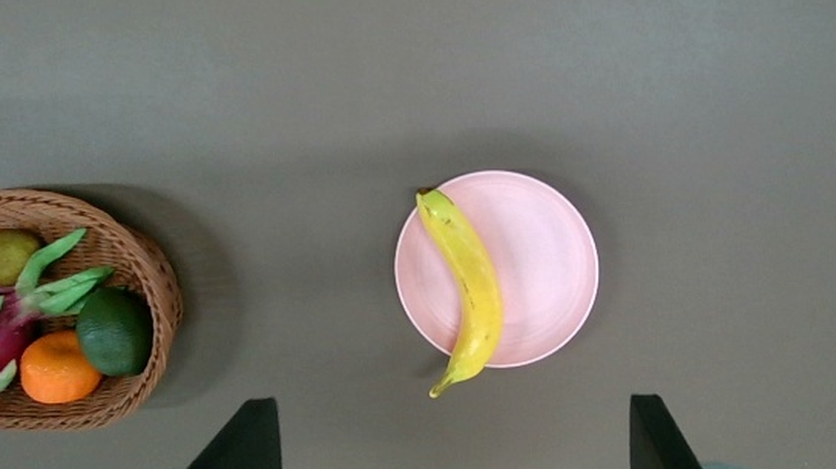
Q1. Does the ray from the fingers go within 20 mm of the banana at (x=448, y=227)?
a: Yes b: No
A1. b

Q2. how far in front of the tool tip is the pink plate at (x=537, y=238), along the approach
a: 204 mm b: 852 mm c: 416 mm d: 99 mm
A2. c

Q3. Along the approach direction, how far is the banana at (x=448, y=227) past the fingertips?
a: 679 mm b: 388 mm c: 127 mm d: 222 mm
A3. b

